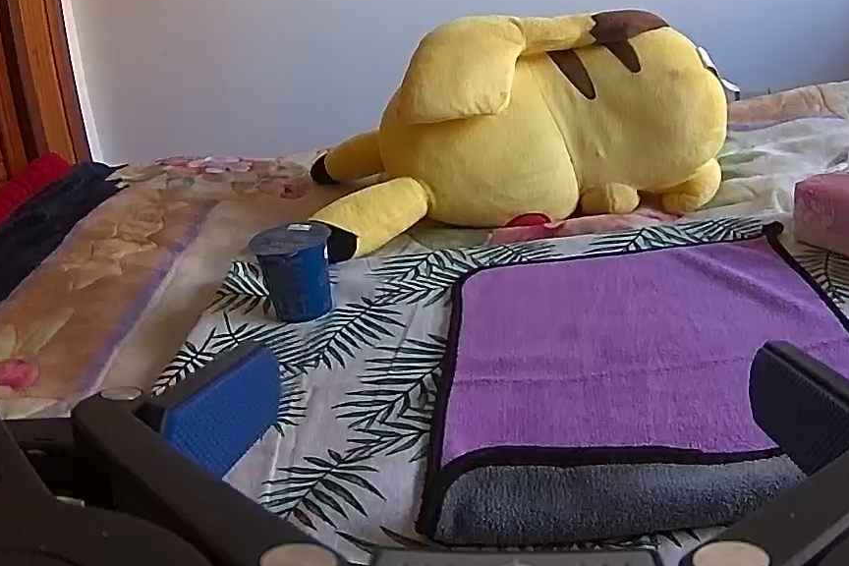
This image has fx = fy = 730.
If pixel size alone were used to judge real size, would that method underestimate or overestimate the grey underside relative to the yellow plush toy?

overestimate

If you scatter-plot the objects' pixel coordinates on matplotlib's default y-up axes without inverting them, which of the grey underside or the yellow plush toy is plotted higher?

the grey underside

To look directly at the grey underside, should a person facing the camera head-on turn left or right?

left

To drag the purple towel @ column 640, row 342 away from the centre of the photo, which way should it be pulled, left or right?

right

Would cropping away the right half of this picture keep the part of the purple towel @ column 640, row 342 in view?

no

